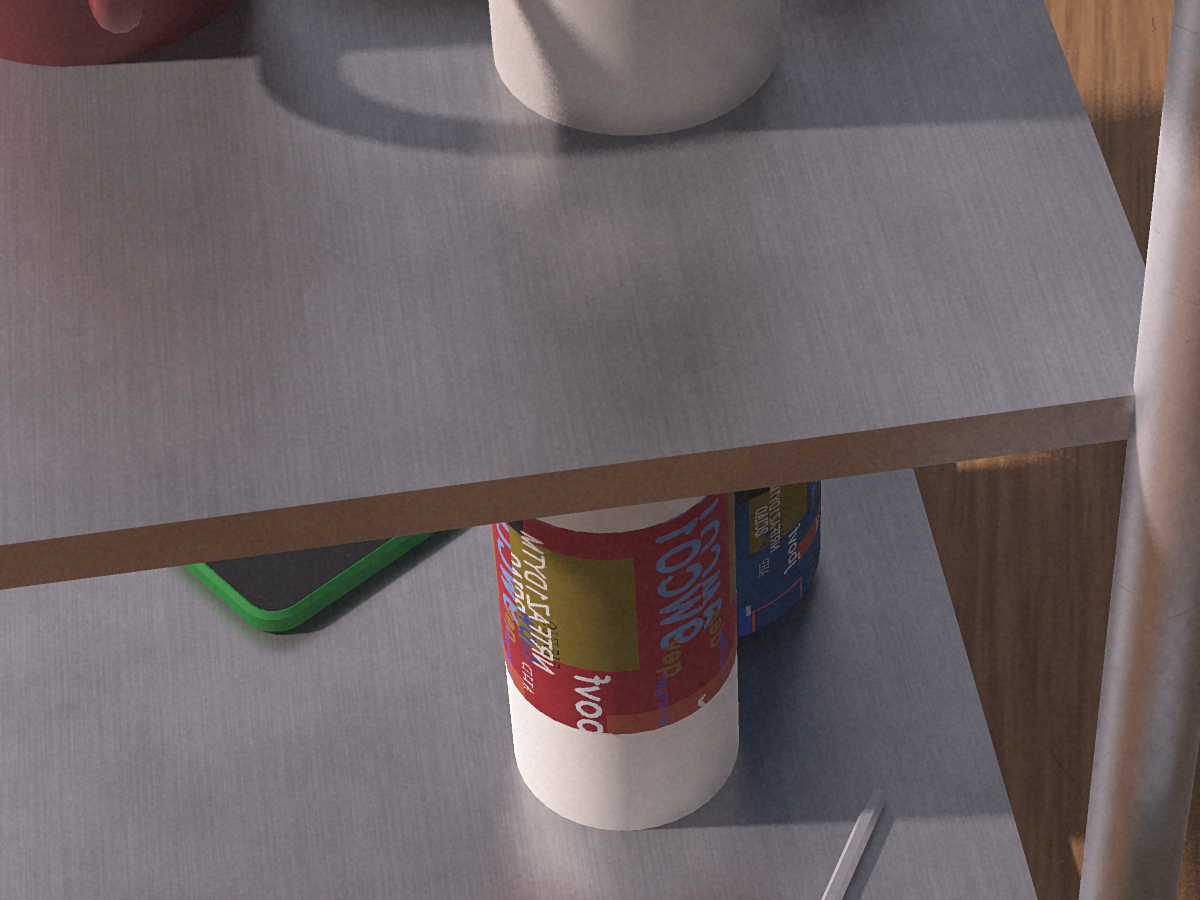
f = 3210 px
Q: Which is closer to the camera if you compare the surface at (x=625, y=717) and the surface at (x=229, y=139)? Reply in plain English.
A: Comparing the surface at (x=625, y=717) and the surface at (x=229, y=139), the smaller distance from the camera belongs to the surface at (x=229, y=139).
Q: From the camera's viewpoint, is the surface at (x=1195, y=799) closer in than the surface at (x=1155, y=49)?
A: yes
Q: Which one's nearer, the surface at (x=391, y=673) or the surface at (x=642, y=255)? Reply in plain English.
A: Between the surface at (x=391, y=673) and the surface at (x=642, y=255), the one closer to the camera is the surface at (x=642, y=255).
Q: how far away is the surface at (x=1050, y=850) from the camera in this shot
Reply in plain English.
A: From where the picture was taken, the surface at (x=1050, y=850) is about 84.0 cm away.
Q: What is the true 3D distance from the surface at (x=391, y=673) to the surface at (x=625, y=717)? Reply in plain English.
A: The distance of the surface at (x=391, y=673) from the surface at (x=625, y=717) is about 9.8 cm.
